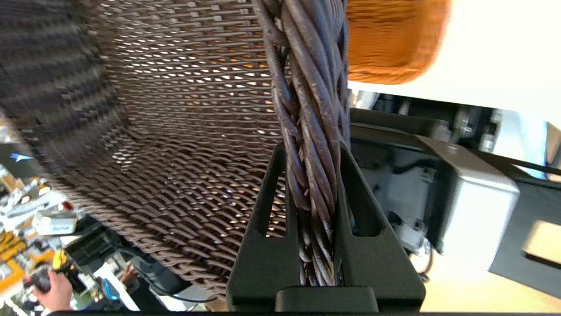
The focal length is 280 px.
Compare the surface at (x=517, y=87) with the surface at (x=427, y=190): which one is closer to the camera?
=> The surface at (x=517, y=87)
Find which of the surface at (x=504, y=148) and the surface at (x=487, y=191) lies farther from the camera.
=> The surface at (x=504, y=148)
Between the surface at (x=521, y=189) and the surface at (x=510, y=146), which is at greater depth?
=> The surface at (x=510, y=146)
